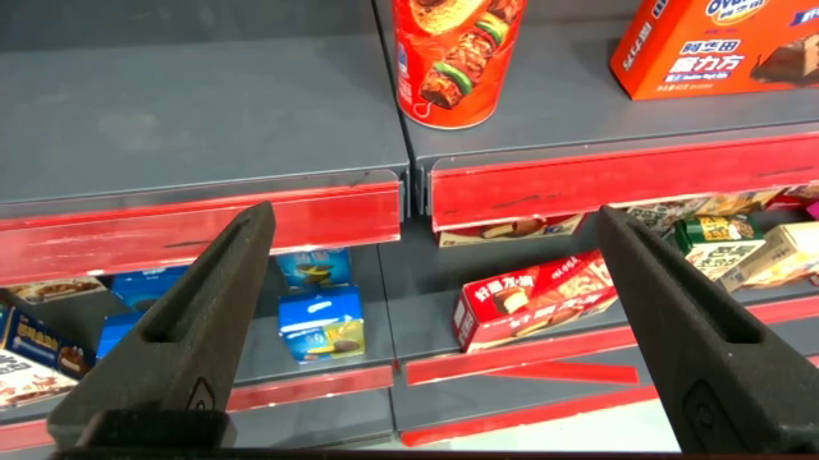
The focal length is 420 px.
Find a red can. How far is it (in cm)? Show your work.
Pixel: (448, 58)
Opposite edges: (396, 65), (508, 65)
Apparent span = 508 - 396 = 112 px
Real span ≈ 6.4 cm
Depth = focal length * real span / apparent span = 420 * 6.4 / 112 = 24.0 cm
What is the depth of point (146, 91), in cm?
27.7
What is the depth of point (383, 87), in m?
0.288
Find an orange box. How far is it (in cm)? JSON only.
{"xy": [717, 45], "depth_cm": 25.2}
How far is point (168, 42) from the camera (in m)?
0.304
